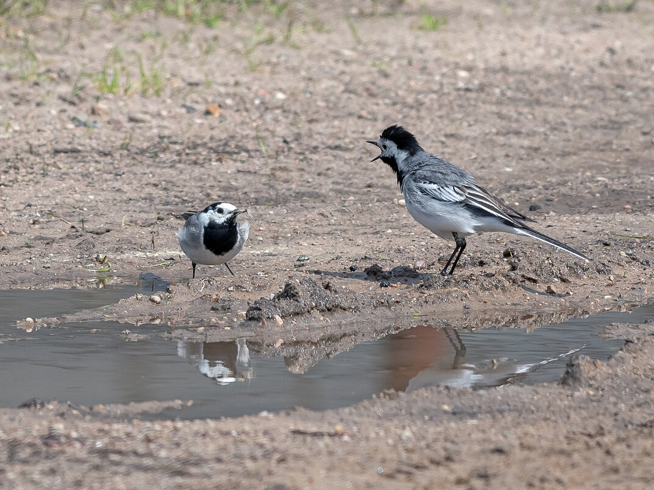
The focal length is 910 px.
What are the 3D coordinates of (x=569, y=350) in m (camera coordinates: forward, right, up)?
(5.26, 1.41, -0.61)

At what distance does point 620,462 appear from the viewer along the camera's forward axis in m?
3.50

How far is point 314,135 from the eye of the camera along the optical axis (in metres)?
10.6

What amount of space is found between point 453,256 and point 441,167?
716mm

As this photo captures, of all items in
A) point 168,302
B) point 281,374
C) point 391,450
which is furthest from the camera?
point 168,302

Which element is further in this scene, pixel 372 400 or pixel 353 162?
pixel 353 162

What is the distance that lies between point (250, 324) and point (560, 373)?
1.93 meters

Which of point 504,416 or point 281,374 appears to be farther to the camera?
point 281,374

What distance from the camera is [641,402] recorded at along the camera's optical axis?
13.7 feet

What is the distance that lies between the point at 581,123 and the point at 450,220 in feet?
17.7

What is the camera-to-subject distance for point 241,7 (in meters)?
13.5

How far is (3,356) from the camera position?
16.3 ft

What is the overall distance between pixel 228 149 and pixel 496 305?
4.75 meters

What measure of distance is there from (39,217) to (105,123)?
2493mm

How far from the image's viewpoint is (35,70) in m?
11.1

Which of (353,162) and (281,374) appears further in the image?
(353,162)

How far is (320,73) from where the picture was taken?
464 inches

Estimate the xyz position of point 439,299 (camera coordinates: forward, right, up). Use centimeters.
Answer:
(631, 78, -38)

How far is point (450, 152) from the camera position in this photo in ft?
34.1

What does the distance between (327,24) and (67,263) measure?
7306 mm

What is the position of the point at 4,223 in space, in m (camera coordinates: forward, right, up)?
(8.20, -2.90, 0.20)

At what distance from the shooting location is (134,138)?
10.4m

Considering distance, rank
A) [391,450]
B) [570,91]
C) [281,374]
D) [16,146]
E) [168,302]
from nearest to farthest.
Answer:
1. [391,450]
2. [281,374]
3. [168,302]
4. [16,146]
5. [570,91]
